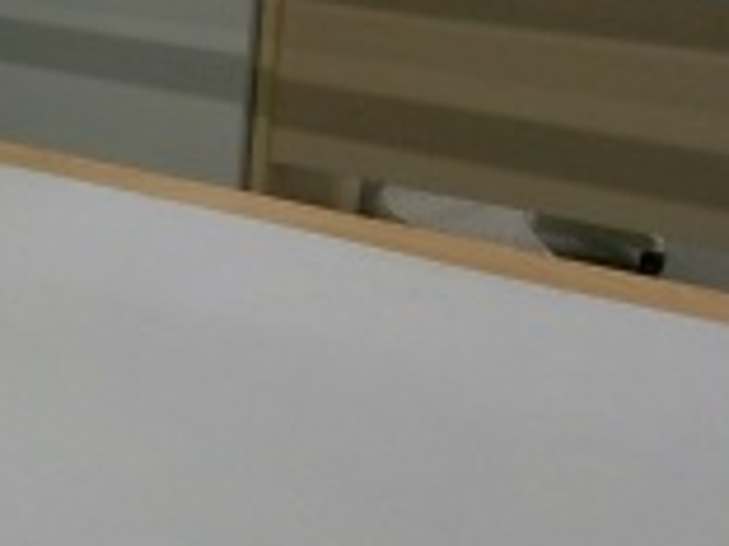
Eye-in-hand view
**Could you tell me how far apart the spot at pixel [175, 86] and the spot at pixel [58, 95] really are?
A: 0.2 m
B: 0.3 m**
A

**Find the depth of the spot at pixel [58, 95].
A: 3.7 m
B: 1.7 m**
B

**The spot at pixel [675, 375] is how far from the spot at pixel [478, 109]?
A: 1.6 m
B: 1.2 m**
B

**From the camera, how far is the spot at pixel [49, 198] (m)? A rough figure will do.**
0.5 m.

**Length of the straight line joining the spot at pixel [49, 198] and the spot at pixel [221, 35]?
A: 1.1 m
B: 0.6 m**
A

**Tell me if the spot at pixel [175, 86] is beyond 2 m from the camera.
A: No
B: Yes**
A

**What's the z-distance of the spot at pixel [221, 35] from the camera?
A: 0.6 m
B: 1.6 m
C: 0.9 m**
B

